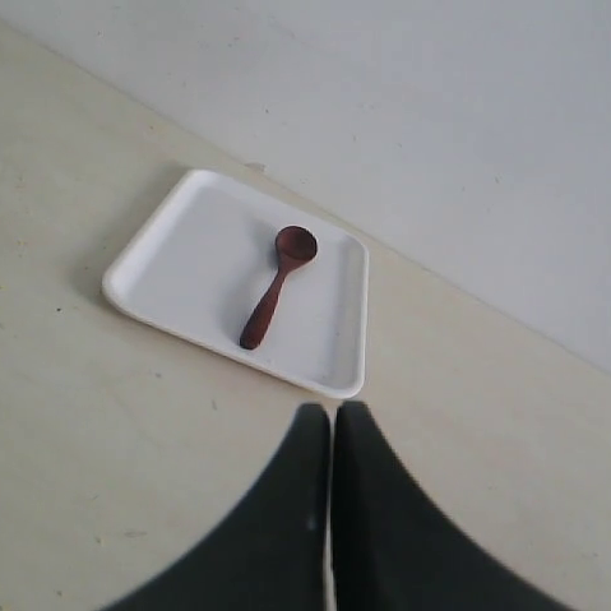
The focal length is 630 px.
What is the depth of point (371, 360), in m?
0.51
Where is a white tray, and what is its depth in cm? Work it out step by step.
Location: (191, 274)
Edge pixels: (140, 231), (365, 324)
Size in pixels = √((365 - 140)² + (324 - 231)²) = 243 px
True size ≈ 19.5 cm
Distance = focal length · true size / size in pixels = 630 · 19.5 / 243 = 50.6 cm
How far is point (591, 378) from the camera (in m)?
0.66
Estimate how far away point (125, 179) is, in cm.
56.4
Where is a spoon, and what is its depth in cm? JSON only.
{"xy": [296, 245], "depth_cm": 57.4}
